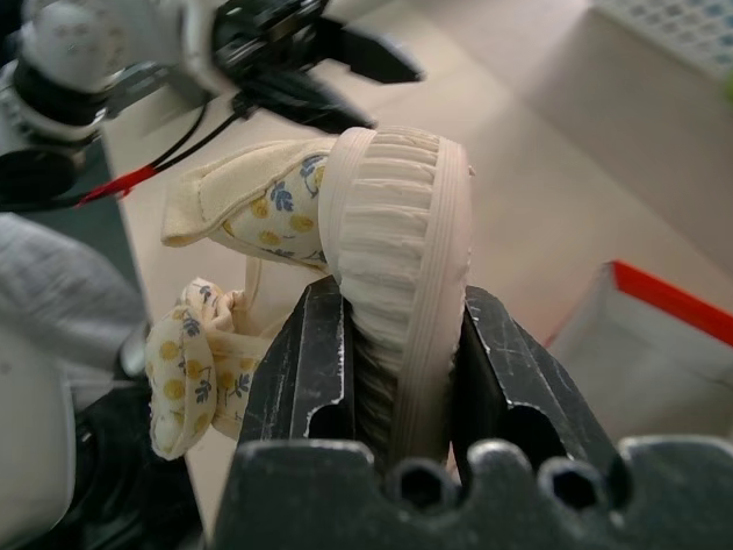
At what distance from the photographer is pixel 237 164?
0.359 feet

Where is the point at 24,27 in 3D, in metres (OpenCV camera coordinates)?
(-0.201, -0.146, 0.263)

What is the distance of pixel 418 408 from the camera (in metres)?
0.07

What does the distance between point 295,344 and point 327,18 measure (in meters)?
0.24

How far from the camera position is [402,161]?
8.1 cm

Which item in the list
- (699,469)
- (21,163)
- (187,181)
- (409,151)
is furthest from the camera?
(21,163)

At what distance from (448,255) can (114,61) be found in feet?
0.99

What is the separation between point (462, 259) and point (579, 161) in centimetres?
30.1

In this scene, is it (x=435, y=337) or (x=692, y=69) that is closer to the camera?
(x=435, y=337)

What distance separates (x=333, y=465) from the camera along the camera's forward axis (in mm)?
56

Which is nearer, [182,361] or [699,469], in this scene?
[699,469]

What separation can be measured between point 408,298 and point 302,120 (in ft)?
0.60

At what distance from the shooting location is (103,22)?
0.26 meters

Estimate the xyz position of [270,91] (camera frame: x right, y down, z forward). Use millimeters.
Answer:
(-49, -93, 231)

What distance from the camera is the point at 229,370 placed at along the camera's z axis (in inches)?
5.12

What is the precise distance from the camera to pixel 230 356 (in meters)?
0.13

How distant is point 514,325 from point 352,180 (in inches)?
1.45

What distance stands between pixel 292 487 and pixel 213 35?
24.6cm

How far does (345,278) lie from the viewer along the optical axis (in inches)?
3.02

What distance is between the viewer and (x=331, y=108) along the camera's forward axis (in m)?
0.22

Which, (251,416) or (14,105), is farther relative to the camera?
(14,105)

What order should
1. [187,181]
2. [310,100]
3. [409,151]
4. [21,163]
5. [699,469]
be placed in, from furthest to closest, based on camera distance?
[21,163]
[310,100]
[187,181]
[409,151]
[699,469]

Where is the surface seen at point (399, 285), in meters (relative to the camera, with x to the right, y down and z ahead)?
(0.005, 0.002, 0.070)
